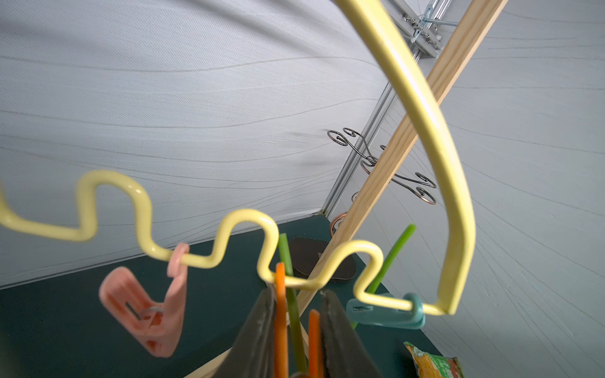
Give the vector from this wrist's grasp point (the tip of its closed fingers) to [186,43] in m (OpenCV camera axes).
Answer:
(-0.158, -0.234, 0.202)

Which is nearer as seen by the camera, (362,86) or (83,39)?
(83,39)

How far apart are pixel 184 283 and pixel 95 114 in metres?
0.319

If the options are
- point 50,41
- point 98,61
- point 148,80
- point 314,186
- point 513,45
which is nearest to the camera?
point 50,41

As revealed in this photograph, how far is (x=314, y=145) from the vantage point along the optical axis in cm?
57.9

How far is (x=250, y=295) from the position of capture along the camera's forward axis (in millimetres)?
459

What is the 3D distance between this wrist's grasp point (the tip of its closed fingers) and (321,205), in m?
0.711

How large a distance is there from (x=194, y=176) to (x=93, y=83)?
0.199m

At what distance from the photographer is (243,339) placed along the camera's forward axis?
0.068 m

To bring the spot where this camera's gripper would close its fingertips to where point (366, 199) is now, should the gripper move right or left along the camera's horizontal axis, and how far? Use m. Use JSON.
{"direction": "right", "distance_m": 0.098}

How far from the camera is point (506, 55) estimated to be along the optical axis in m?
0.438

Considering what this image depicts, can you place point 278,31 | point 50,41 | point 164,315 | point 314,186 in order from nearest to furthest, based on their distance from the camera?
point 164,315, point 50,41, point 278,31, point 314,186

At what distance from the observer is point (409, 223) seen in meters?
0.609

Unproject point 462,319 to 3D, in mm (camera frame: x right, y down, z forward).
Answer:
(409, 319, 529)

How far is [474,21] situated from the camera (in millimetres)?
204

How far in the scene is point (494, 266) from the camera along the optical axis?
476 millimetres

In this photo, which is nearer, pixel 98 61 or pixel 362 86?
pixel 98 61

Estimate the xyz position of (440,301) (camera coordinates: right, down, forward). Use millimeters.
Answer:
(62, 49, 92)

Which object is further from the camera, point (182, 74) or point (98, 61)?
point (182, 74)

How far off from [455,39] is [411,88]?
24.0cm

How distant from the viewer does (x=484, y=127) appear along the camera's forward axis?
0.474m

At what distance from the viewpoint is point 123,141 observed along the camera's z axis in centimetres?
32.5

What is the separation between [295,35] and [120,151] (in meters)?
0.340

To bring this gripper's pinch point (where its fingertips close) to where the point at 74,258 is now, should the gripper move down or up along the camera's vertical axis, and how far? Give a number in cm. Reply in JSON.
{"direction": "down", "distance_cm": 7.6}

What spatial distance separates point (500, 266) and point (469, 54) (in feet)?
1.571

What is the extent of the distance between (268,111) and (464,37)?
321mm

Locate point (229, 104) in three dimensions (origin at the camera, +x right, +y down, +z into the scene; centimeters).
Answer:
(-12.7, -13.4, 38.2)
